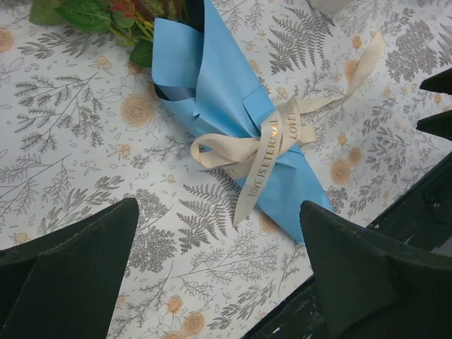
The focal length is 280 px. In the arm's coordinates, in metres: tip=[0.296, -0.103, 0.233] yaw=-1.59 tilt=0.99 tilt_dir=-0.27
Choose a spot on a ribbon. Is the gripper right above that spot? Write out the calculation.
Ribbon: pixel (250, 158)
Spot straight below the gripper: (158, 196)
Gap right in the picture ≈ 0.092 m
Gap up in the picture ≈ 0.046 m
Picture right, in the arm's axes = (cos(yaw), sin(yaw)) = (cos(-1.59), sin(-1.59)) = (-0.019, -1.000)
Picture up, in the arm's axes = (-sin(yaw), cos(yaw)) = (1.000, -0.019)
Move = gap right · picture right + gap up · picture up = 0.092 · (-0.019, -1.000) + 0.046 · (1.000, -0.019) = (0.044, -0.093) m
Goal = tip + move = (0.296, -0.103) + (0.044, -0.093) = (0.340, -0.196) m
Distance to move = √(0.044² + (-0.093)²) = 0.103 m
Lined up (within 0.02 m)? 0.103 ≥ 0.02, so no
